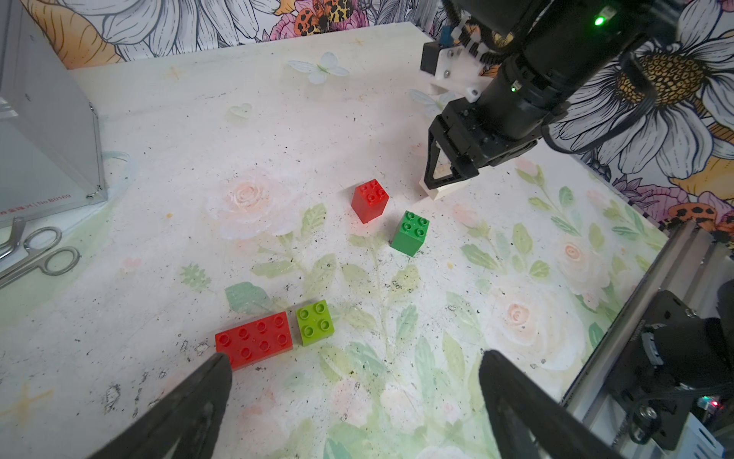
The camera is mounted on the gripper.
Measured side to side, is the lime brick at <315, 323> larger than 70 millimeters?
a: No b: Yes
a
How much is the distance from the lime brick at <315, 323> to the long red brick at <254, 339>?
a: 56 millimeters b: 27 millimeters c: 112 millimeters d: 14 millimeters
a
